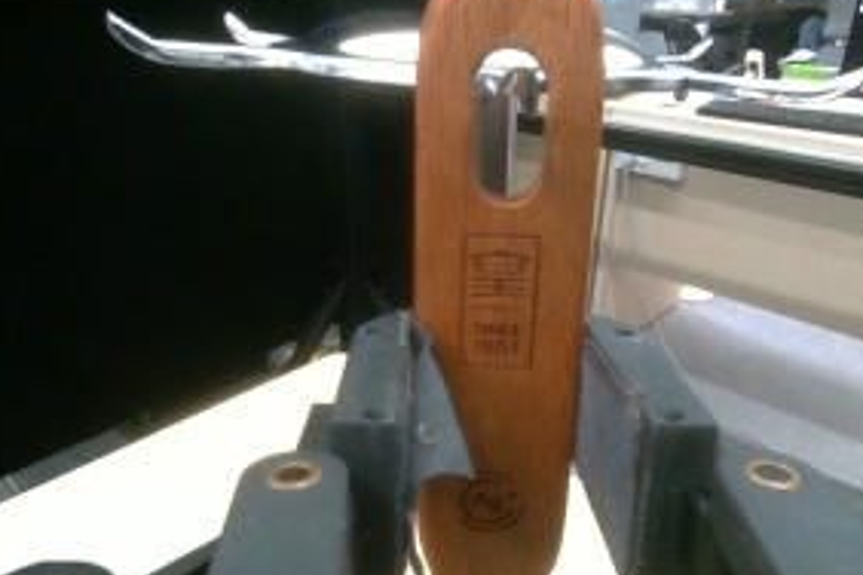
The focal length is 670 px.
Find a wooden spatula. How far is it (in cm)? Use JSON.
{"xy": [500, 249], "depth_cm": 9.0}
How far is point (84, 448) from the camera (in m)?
1.356
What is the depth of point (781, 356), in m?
1.587
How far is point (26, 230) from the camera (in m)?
1.154
